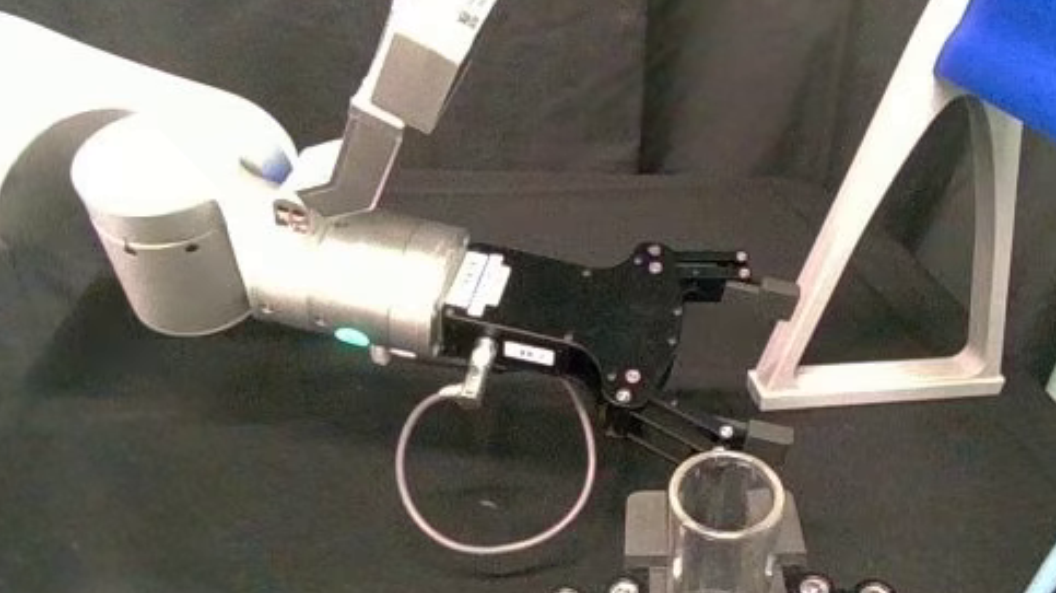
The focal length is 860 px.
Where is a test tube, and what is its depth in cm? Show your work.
Position in the image: (722, 495)
Edge pixels: (670, 570), (775, 570)
Apparent size = 775 − 670 = 105 px
True size ≈ 1.6 cm
Distance from the camera = focal length × true size ÷ apparent size = 860 × 1.6 ÷ 105 = 13.1 cm
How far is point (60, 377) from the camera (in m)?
0.468
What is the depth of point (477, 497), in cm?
41.9
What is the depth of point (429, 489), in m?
0.421
